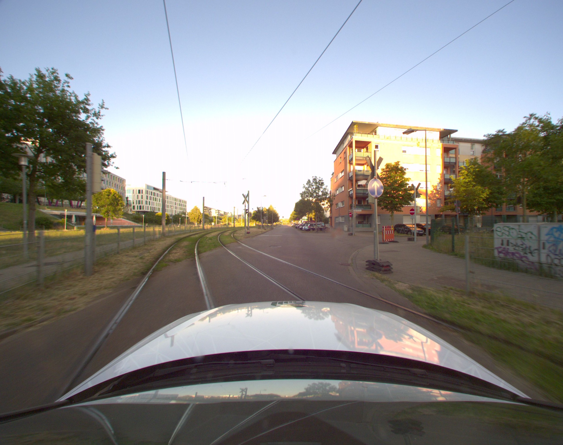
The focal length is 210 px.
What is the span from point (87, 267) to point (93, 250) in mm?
1013

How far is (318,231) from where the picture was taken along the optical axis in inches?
1311

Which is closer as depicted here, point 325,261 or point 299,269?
point 299,269

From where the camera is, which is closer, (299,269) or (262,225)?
(299,269)

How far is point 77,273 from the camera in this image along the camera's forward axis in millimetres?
5853

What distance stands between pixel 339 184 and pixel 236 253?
114 ft

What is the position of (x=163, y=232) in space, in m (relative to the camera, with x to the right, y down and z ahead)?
(-11.36, 1.06, 19.53)

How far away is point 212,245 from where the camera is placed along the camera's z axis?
1336 cm

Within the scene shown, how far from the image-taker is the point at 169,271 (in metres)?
6.63

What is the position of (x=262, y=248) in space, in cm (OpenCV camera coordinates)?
(-133, 159, 1253)

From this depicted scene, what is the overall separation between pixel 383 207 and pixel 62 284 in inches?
1220

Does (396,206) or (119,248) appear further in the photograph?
(396,206)

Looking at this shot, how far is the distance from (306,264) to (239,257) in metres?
3.13

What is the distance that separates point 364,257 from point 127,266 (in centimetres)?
902

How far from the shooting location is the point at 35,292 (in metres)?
4.24

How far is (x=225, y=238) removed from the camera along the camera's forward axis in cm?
1877

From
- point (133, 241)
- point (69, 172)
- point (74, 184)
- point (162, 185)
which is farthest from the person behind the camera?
point (162, 185)

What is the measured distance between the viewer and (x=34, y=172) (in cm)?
1277

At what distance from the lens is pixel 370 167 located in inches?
338

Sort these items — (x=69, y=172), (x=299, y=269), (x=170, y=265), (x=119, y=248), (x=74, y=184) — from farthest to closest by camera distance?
(x=74, y=184)
(x=69, y=172)
(x=119, y=248)
(x=170, y=265)
(x=299, y=269)

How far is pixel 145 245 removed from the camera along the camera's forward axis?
13.8 m

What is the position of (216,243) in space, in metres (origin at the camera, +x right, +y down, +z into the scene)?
(-4.48, 1.43, 13.56)

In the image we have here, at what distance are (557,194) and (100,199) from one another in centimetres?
6455
